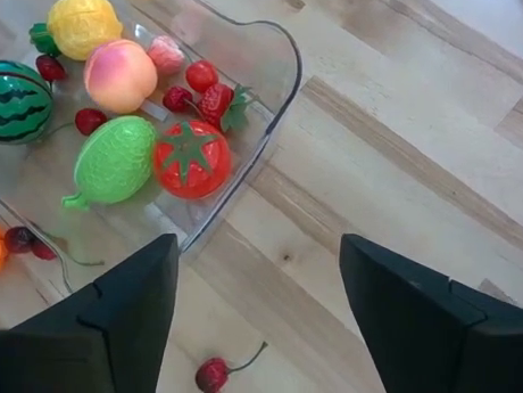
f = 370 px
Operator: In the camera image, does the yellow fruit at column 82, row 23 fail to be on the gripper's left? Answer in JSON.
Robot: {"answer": "no"}
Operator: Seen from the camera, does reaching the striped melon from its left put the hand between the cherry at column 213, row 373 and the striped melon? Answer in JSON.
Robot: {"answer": "no"}
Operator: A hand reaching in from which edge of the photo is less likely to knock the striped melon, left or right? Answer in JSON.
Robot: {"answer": "right"}
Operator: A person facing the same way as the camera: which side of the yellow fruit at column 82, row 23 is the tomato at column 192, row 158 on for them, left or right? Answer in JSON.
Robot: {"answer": "right"}
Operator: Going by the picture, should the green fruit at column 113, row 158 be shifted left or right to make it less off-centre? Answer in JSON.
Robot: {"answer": "right"}
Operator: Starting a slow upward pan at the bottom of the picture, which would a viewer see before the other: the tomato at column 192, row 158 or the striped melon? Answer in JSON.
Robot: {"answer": "the tomato"}
